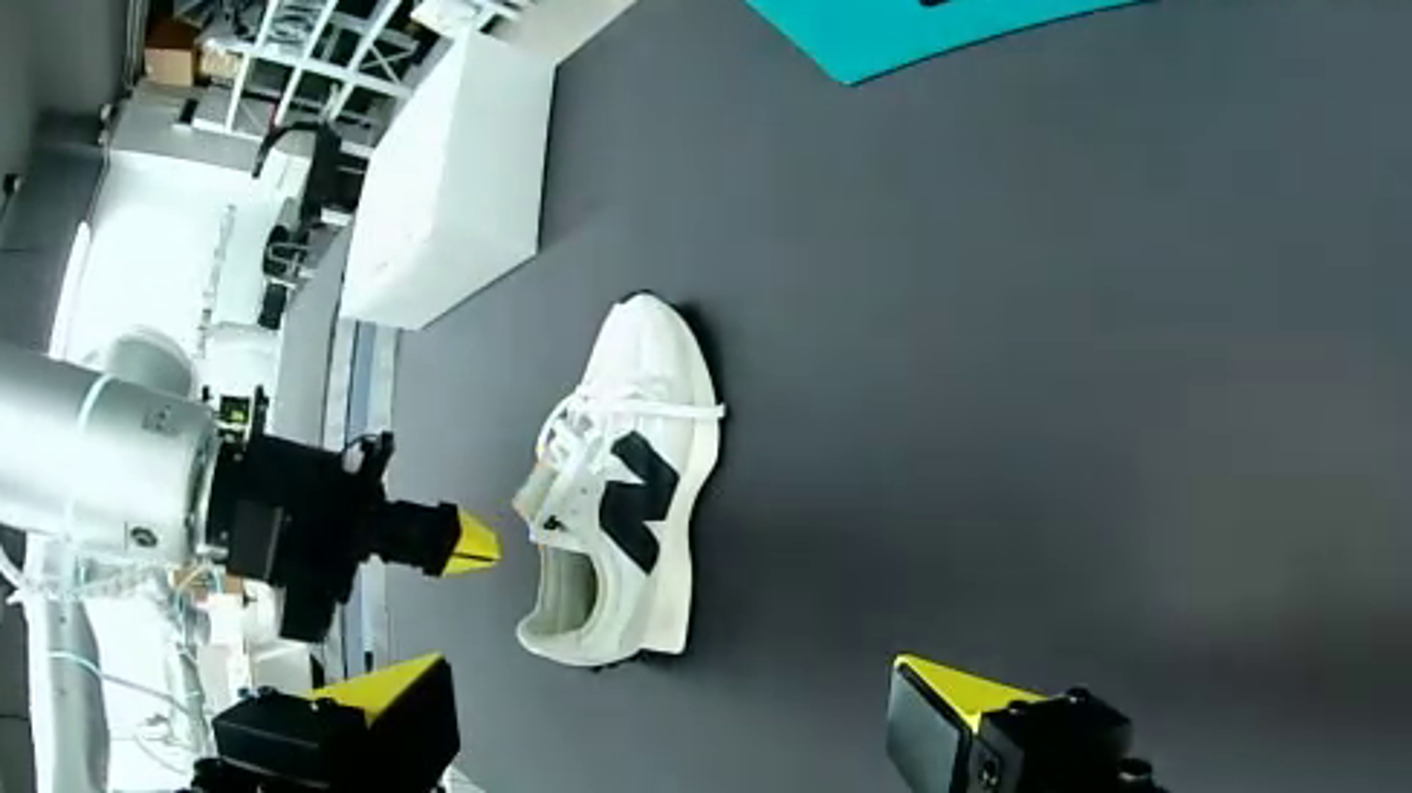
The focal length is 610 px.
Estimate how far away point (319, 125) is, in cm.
291.7
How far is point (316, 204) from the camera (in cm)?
284.1
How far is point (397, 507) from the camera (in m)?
0.34
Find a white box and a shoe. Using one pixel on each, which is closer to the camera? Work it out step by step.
White box: at (447, 218), depth: about 59.1 cm
Shoe: at (626, 450), depth: about 43.6 cm
Depths: 43.6 < 59.1
Answer: shoe
